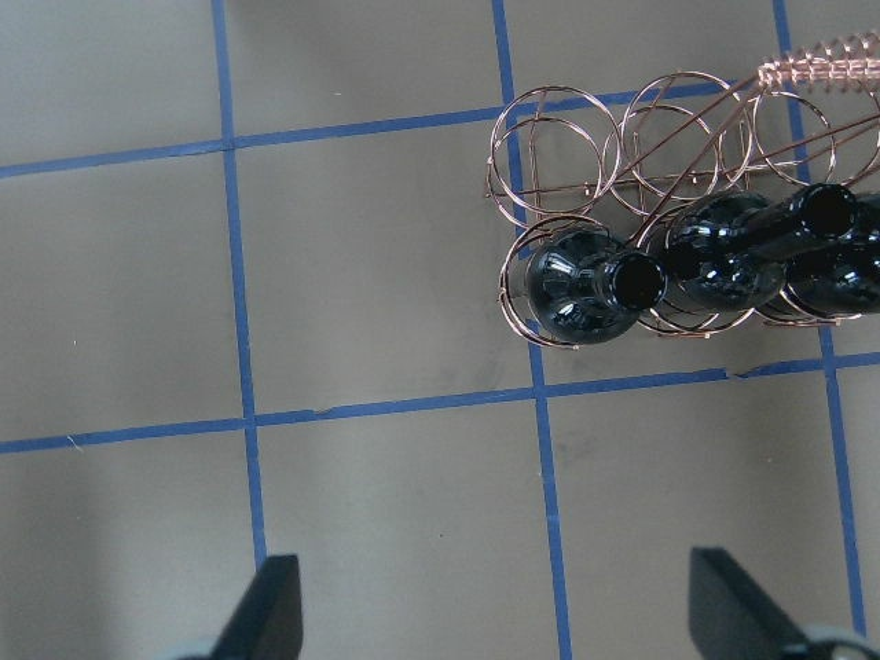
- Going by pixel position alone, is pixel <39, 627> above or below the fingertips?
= below
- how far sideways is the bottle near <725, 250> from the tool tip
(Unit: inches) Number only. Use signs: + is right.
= 5.6
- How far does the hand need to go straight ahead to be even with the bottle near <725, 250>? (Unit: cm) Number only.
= 20.3
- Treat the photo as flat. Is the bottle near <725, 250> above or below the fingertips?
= above
